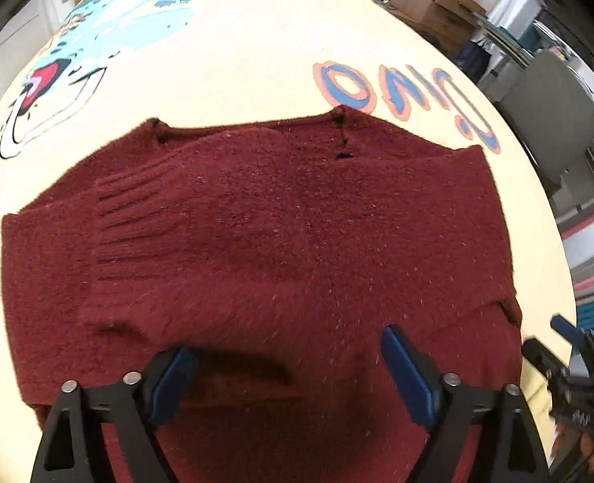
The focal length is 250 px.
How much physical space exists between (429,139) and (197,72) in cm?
24.8

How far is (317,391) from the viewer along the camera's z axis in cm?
11.4

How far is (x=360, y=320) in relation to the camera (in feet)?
0.43

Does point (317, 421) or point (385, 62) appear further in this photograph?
point (385, 62)

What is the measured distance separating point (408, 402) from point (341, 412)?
0.197 ft

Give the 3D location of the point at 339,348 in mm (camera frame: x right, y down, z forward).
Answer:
(24, 58, 124)

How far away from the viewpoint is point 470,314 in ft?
0.51

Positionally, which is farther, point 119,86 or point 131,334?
point 119,86

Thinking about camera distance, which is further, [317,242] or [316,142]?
[316,142]

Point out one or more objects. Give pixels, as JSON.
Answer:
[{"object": "maroon sweater", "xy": [248, 237]}]

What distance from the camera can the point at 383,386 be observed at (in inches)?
4.80

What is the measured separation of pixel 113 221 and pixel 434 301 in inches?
8.14

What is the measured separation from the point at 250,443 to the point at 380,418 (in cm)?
7.7

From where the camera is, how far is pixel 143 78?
186mm

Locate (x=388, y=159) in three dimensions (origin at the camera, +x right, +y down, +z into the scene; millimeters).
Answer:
(72, -66, 181)

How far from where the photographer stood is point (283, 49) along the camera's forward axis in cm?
23.5

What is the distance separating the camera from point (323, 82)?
0.22 meters

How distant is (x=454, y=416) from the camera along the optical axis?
46 mm
